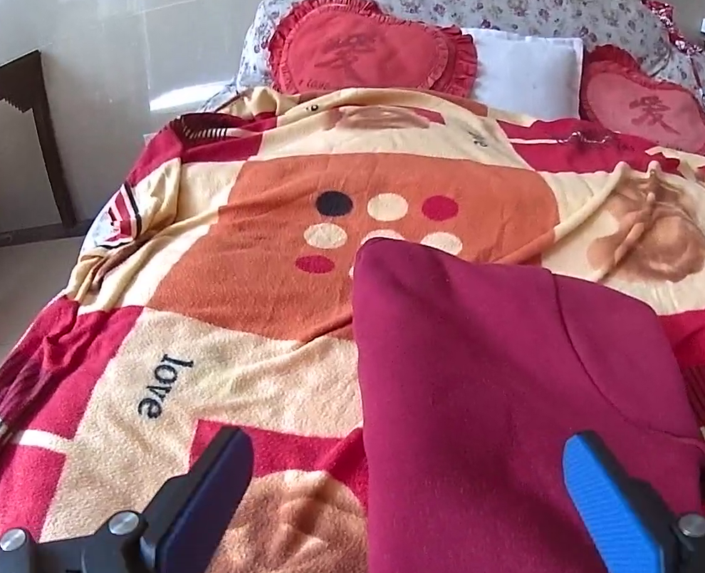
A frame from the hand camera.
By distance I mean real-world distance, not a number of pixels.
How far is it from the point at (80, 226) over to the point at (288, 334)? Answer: around 68.4 inches
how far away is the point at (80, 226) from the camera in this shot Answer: around 63.3 inches
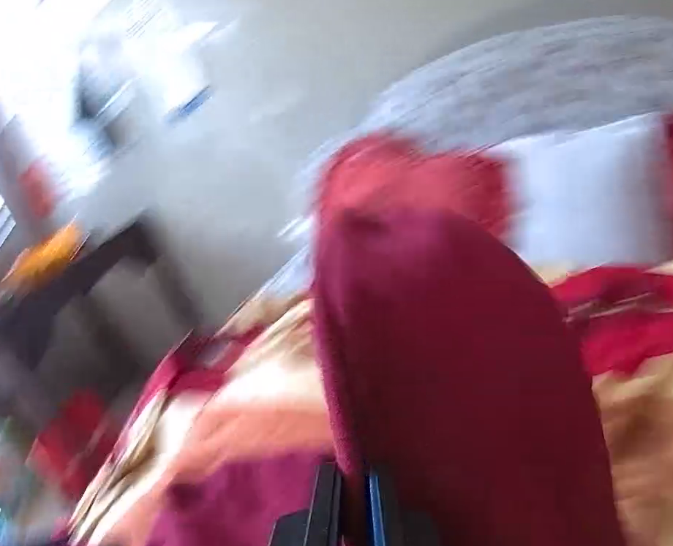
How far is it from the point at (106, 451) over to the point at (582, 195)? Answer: around 69.8 inches
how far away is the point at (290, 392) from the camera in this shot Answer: around 18.6 inches
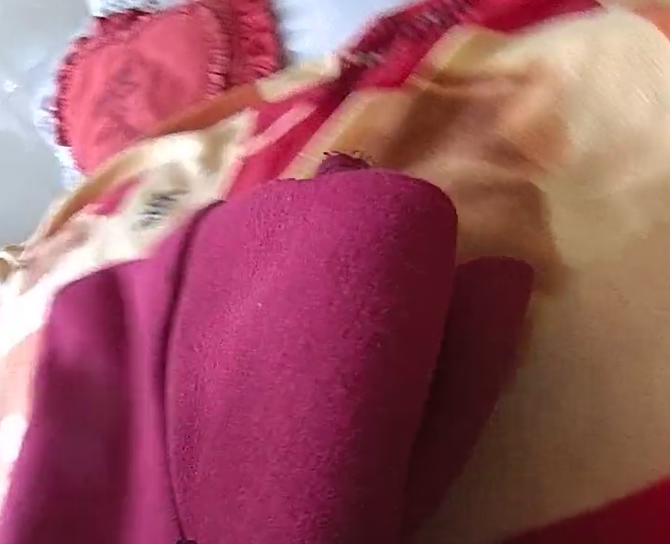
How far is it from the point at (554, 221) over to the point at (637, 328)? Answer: around 1.8 inches
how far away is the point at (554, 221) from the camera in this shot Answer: around 6.8 inches
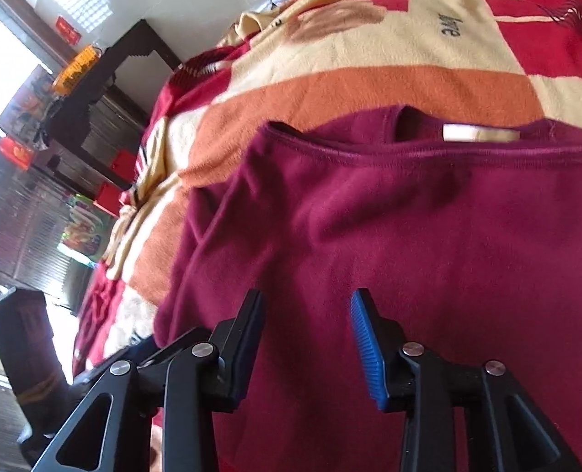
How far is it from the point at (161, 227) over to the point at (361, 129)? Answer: around 8.9 inches
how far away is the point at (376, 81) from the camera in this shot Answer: around 7.1 inches
